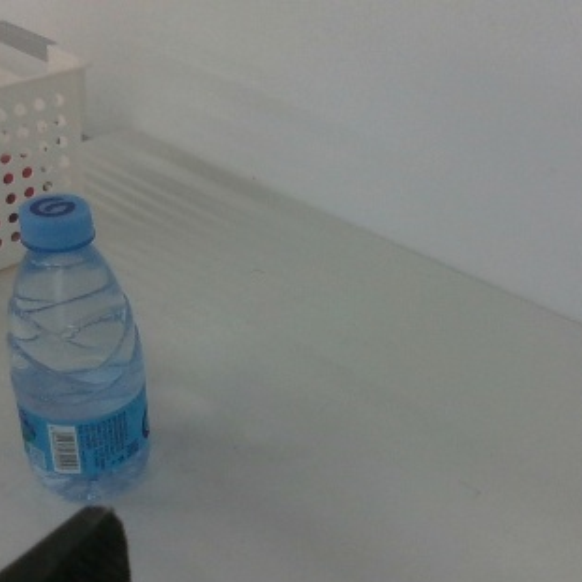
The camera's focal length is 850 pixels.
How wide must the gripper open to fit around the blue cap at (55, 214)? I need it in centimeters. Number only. 3.1
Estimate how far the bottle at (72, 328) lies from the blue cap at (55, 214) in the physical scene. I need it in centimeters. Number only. 5.7
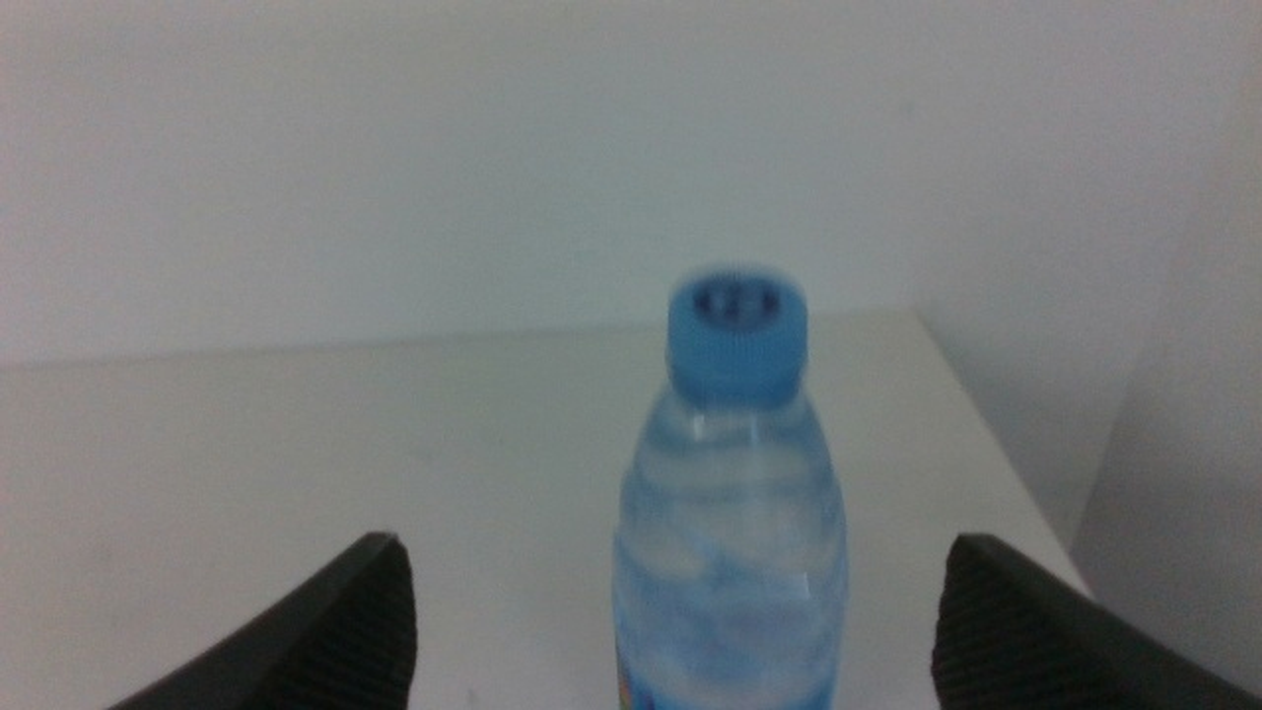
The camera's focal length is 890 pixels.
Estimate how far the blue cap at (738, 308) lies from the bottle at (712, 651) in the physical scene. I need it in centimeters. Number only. 9.1
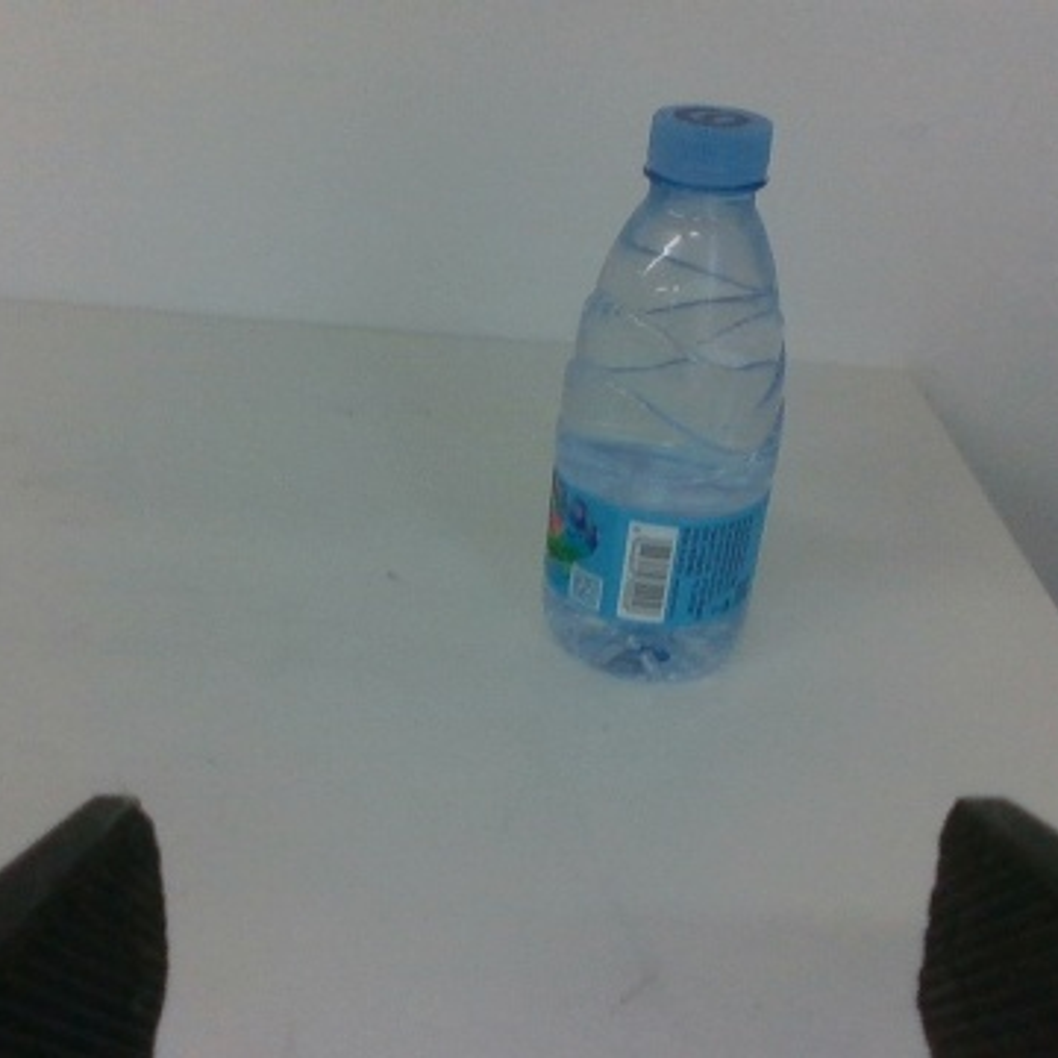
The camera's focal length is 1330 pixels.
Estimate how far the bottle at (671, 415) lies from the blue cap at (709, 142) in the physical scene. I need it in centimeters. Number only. 7.4
